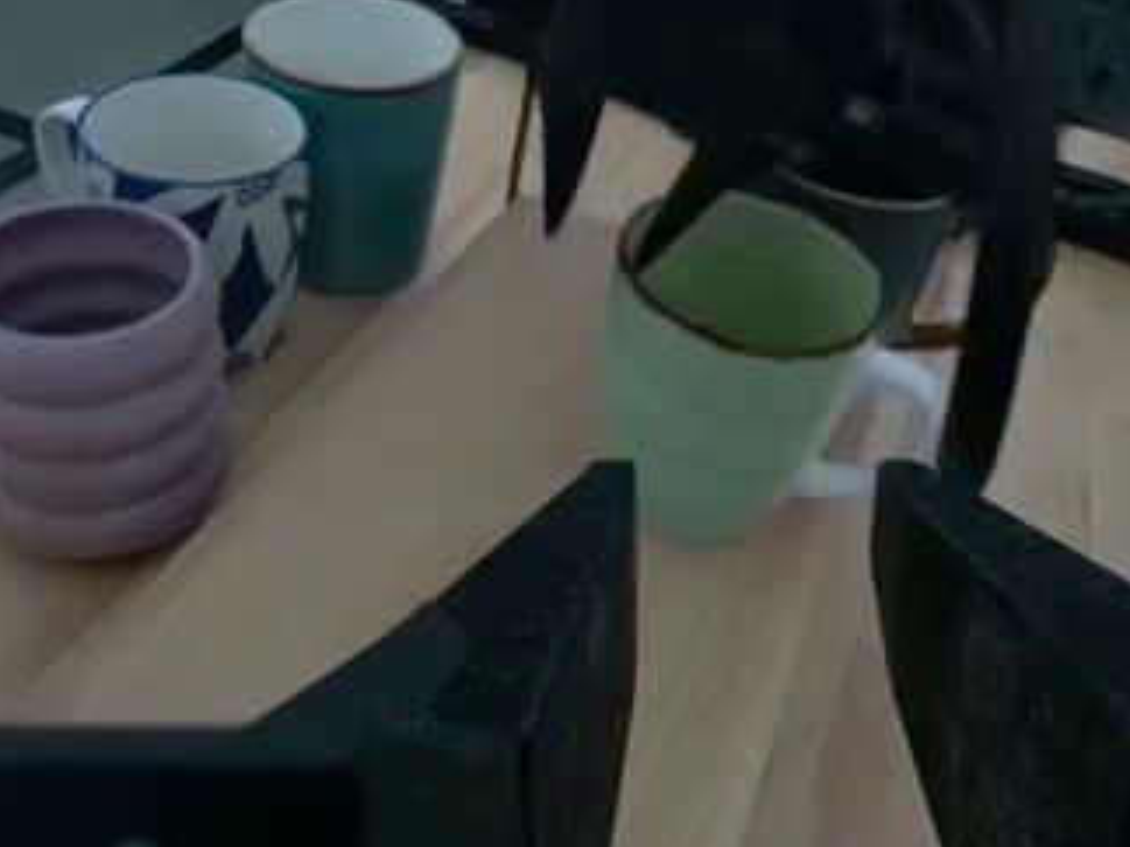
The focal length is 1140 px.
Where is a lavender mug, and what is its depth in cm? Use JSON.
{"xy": [57, 299], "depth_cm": 38.9}
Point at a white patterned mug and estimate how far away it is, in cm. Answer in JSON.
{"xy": [183, 141], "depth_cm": 42.8}
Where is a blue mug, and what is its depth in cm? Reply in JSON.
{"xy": [355, 50], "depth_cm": 48.6}
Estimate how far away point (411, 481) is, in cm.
40.1
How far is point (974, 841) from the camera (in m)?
0.082
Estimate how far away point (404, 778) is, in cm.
4.1
